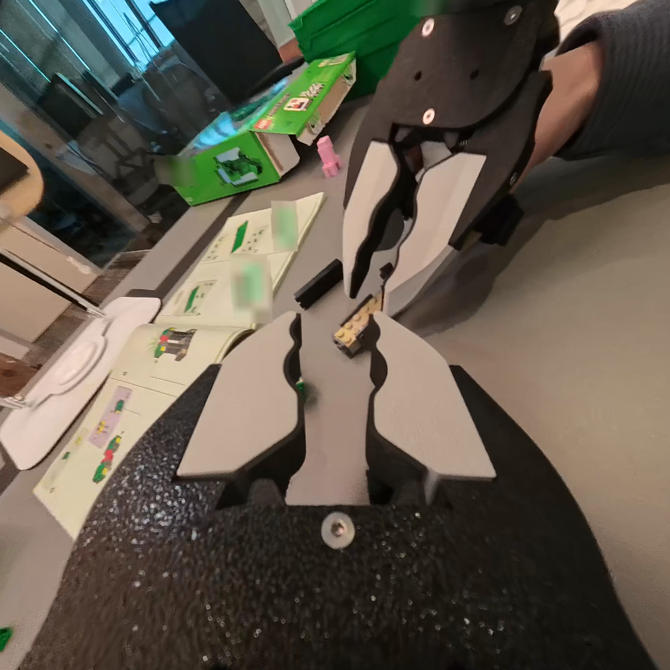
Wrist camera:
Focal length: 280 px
Of the two, the green bin at <348, 32> and the tan brick at <353, 328>, which one is farther back?
(A) the green bin
(B) the tan brick
A
Please compare the green set box at <253, 145> and point <79, 210> and say which is nearer to the camera.
(A) the green set box at <253, 145>
(B) point <79, 210>
A
From the camera, how far is point <317, 44>?
(A) 81 millimetres
(B) 257 millimetres
(C) 144 millimetres
(D) 458 millimetres
D
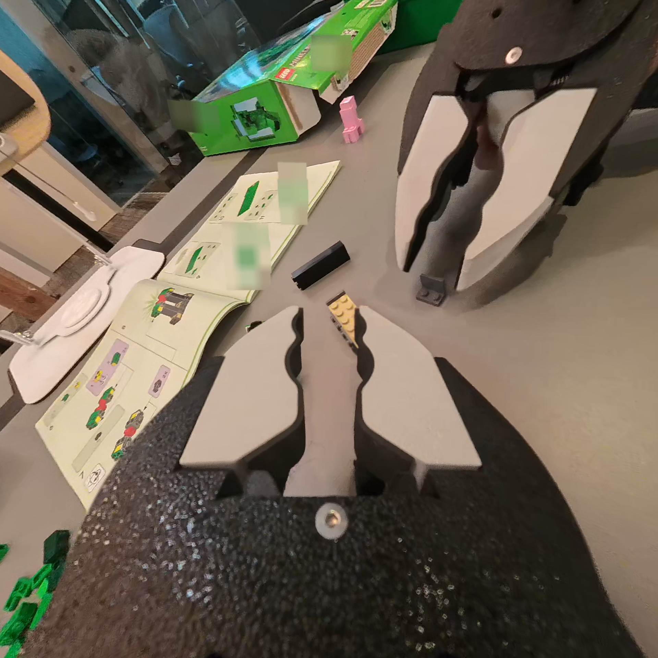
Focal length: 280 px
Of the two, the green cardboard box at <256, 107> and point <324, 212>, which one is farther back?
(A) the green cardboard box at <256, 107>
(B) point <324, 212>
A
Please compare the open pale green instruction booklet at <171, 341> and point <271, 43> and say which is nearer to the camera.
(A) point <271, 43>
(B) the open pale green instruction booklet at <171, 341>
B
From the camera, how far is point <467, 376>?
(A) 604 millimetres
(B) 148 millimetres
(C) 299 millimetres
(D) 1221 millimetres
B
